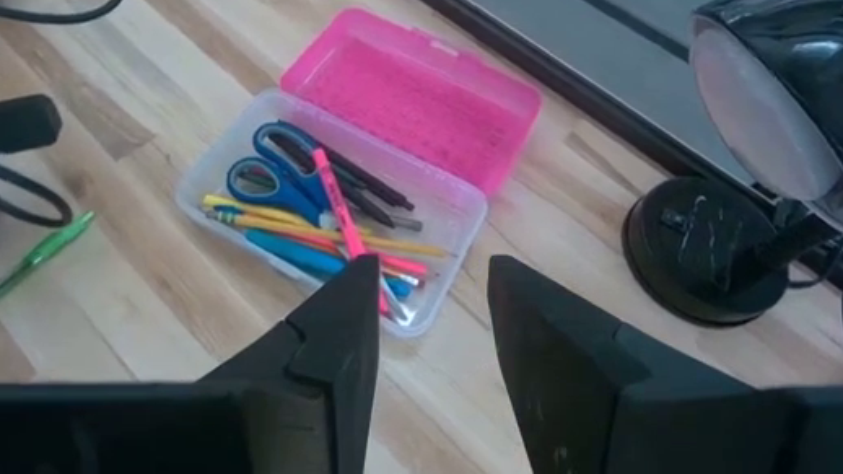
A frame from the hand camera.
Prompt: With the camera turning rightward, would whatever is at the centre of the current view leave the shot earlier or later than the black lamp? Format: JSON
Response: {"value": "earlier"}

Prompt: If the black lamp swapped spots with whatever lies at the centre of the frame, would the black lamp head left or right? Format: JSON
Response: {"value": "left"}

